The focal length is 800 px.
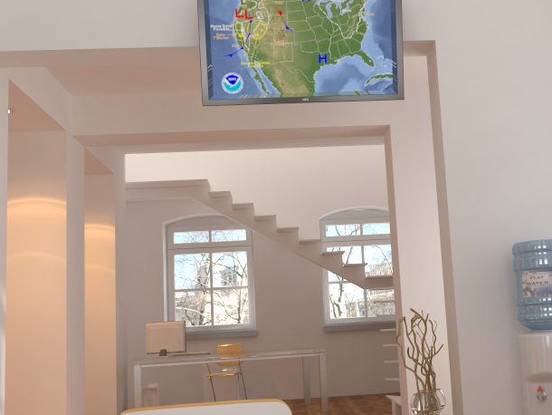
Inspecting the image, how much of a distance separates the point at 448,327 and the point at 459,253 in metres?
0.58

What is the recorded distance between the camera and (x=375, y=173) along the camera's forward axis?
1200 centimetres

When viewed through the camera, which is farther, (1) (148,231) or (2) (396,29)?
(1) (148,231)

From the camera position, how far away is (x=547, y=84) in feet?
18.3

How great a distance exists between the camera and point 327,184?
1199cm

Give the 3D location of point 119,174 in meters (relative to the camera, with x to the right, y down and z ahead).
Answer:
(-1.97, -0.42, 10.42)

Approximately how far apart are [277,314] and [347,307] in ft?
7.93

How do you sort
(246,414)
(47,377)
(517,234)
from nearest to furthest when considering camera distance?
(246,414) < (517,234) < (47,377)

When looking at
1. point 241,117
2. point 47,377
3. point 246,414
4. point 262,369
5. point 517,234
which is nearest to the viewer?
point 246,414

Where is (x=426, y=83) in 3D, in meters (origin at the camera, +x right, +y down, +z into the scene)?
(1.53, -1.26, 8.06)

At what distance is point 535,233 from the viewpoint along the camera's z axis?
5.43 metres

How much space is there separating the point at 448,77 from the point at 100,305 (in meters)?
5.78

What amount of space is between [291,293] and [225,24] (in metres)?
6.80

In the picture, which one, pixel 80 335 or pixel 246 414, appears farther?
pixel 80 335

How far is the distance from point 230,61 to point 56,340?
3.49m

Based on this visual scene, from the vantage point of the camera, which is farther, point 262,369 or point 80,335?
point 262,369

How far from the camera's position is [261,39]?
547 centimetres

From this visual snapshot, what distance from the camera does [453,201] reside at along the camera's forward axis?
5466 mm

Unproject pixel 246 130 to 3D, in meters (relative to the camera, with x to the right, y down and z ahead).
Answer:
(-0.29, -0.78, 8.08)

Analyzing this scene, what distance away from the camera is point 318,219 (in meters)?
11.9

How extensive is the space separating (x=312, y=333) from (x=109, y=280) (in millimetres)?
3228

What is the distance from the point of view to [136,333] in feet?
38.4

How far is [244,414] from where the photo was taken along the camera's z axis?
419 cm
